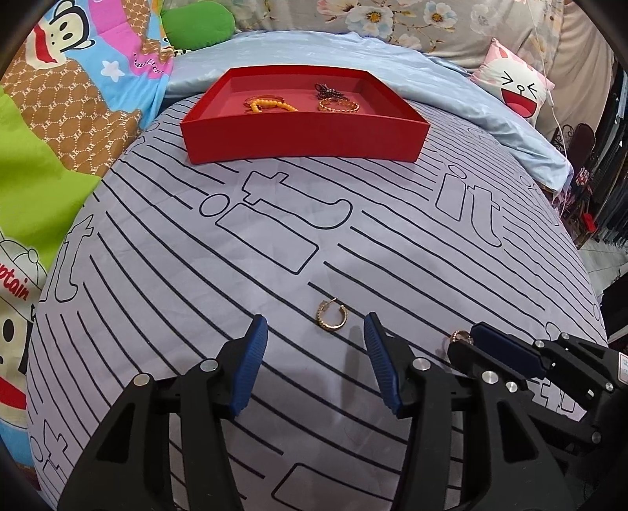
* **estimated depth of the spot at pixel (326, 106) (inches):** 12.1
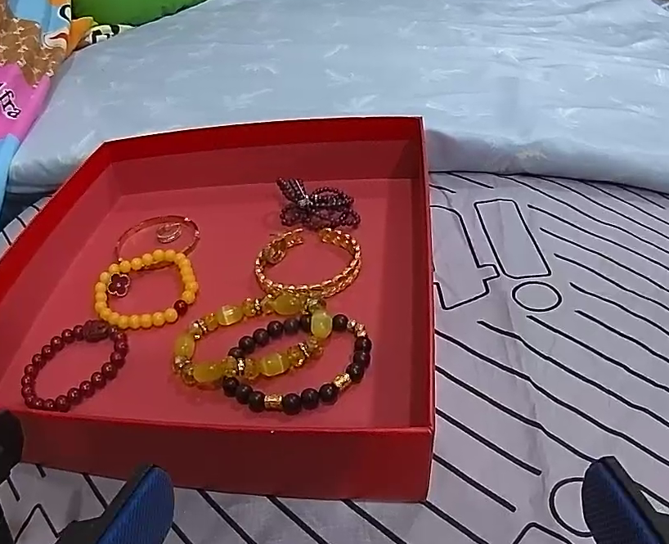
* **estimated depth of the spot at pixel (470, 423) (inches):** 7.7
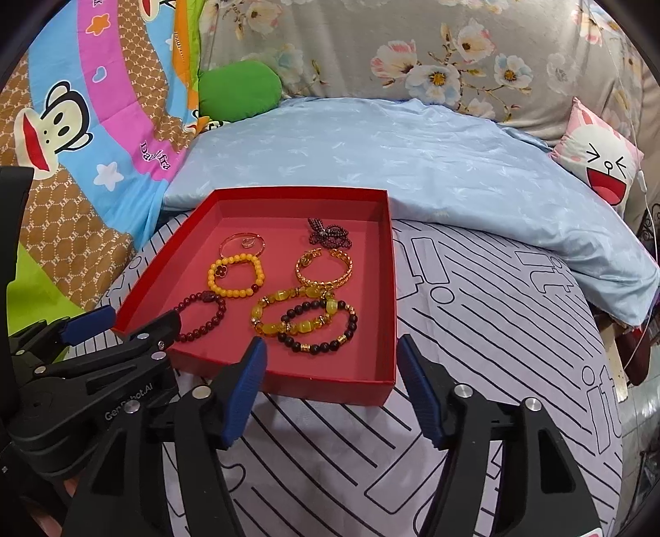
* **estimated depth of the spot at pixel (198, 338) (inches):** 8.3
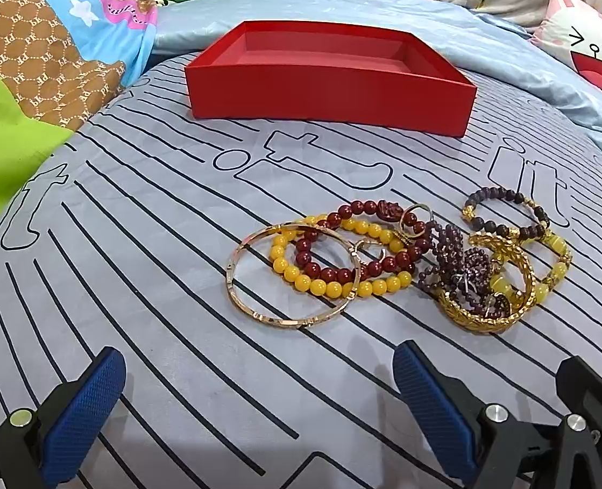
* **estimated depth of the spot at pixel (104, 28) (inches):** 14.8
